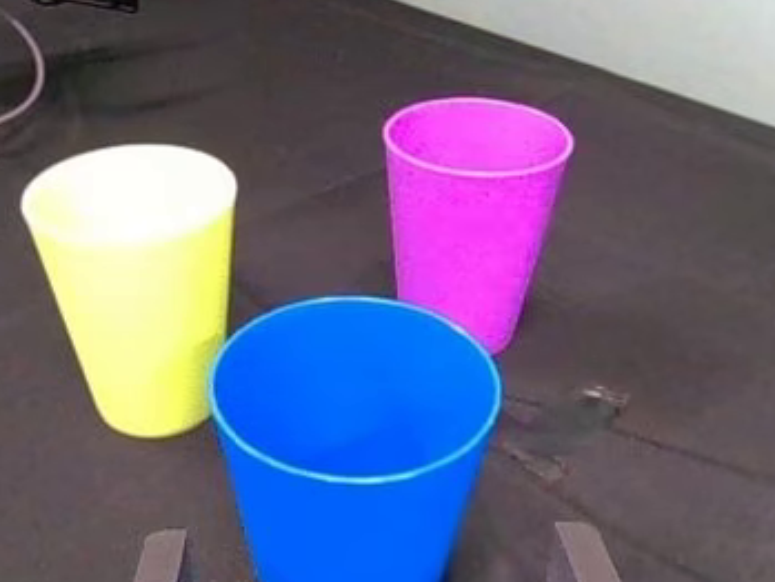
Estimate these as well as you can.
Q1. To grasp the yellow-green cup located at (136, 203), what opening width is needed? Reply in plain English.
A1. The yellow-green cup located at (136, 203) has a width of 5.1 centimetres.

Q2. What length does the yellow-green cup located at (136, 203) have? Reply in plain English.
A2. A ruler laid along the yellow-green cup located at (136, 203) would read about 9.5 centimetres.

